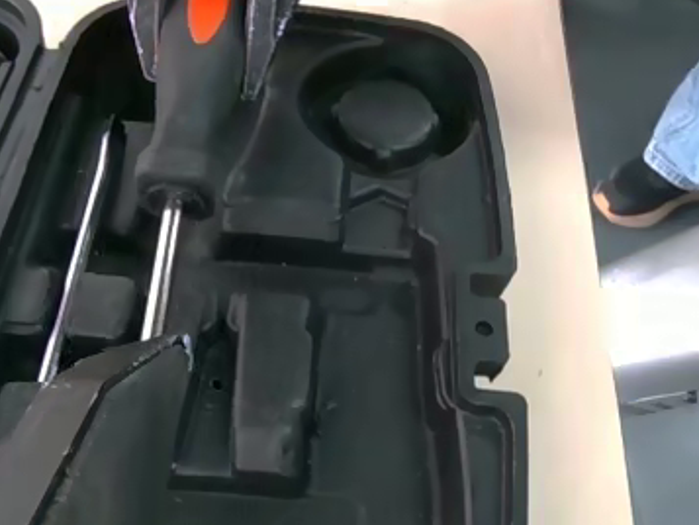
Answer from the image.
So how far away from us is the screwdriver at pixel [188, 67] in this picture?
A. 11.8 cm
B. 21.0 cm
B
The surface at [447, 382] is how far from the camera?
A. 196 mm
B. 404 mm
A
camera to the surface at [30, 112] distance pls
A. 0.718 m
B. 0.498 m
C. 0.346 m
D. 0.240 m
D
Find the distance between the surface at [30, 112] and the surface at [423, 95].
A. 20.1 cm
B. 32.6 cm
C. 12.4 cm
C
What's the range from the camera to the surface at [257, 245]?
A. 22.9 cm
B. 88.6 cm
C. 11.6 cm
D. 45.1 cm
A
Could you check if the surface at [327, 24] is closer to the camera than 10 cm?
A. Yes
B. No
B
